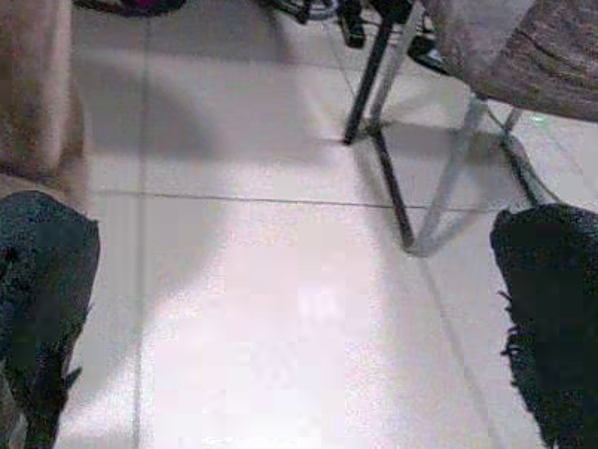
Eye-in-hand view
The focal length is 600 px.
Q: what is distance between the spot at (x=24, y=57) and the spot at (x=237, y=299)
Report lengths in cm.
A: 60.2
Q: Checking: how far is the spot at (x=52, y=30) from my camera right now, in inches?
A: 22.1
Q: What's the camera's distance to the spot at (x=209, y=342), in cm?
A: 98.4
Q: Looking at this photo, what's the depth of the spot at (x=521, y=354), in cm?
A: 10.0
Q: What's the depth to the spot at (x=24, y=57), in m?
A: 0.552
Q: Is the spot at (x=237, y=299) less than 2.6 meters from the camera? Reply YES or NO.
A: YES
